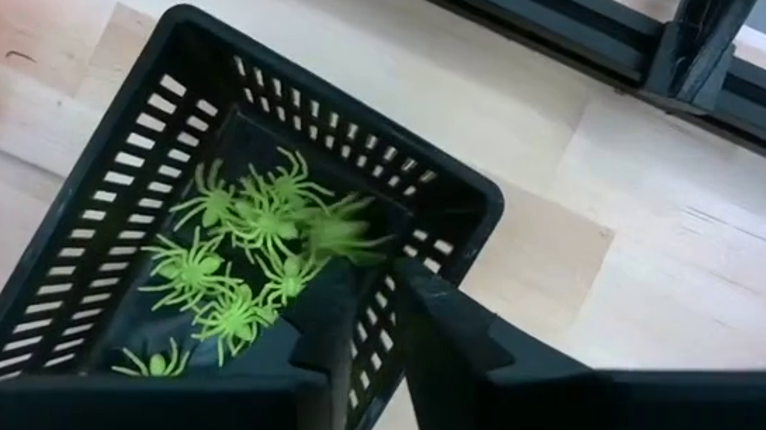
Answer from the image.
Tell me the along-axis distance from the gripper's tips to the green spider @ (x=211, y=203).
[A] 0.071 m
[B] 0.131 m
[A]
Given the gripper's current pointing direction, how far ahead of the fingertips is the small yellow-green plastic spider @ (x=187, y=266)?
[A] 0.040 m
[B] 0.062 m
[C] 0.026 m
[B]
The small yellow-green plastic spider @ (x=187, y=266) right of the gripper?
[A] No
[B] Yes
[A]
Whether the green spider @ (x=211, y=203) is to the gripper's right.
[A] No
[B] Yes
[A]
